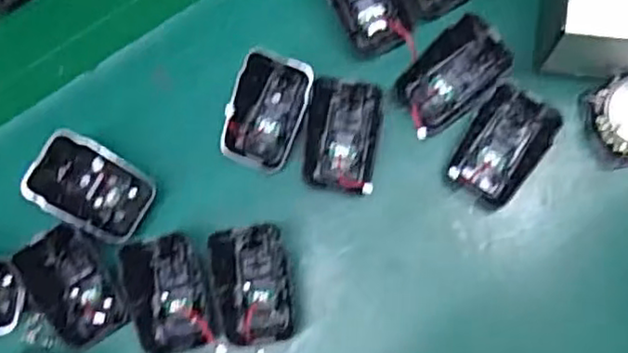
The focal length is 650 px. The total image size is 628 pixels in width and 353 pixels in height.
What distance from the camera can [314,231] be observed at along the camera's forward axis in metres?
0.404

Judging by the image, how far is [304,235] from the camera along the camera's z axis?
1.326 feet

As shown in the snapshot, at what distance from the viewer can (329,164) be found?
1.331ft

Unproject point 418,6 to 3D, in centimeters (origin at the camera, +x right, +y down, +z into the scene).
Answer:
(6.8, -11.0, 41.6)

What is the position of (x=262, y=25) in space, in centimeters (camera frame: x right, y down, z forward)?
(-3.4, -10.1, 43.3)

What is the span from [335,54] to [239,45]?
6.6 cm

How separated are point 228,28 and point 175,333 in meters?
0.198

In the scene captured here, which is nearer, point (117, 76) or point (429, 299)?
point (429, 299)

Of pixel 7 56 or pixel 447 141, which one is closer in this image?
pixel 447 141

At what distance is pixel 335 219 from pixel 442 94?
10.2cm

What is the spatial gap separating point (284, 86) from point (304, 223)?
0.282 feet

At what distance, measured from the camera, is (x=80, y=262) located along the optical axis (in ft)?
1.361

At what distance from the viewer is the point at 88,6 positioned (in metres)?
0.465

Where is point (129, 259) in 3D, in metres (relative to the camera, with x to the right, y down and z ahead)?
(-0.109, 0.049, 0.397)

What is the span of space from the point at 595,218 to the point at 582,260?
2.6cm

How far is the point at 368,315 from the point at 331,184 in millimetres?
82

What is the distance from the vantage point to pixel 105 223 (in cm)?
40.9

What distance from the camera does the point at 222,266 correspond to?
1.296 feet

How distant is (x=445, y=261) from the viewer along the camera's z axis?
1.296 feet

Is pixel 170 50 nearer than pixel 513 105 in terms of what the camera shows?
No

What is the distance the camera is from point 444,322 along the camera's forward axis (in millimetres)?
392
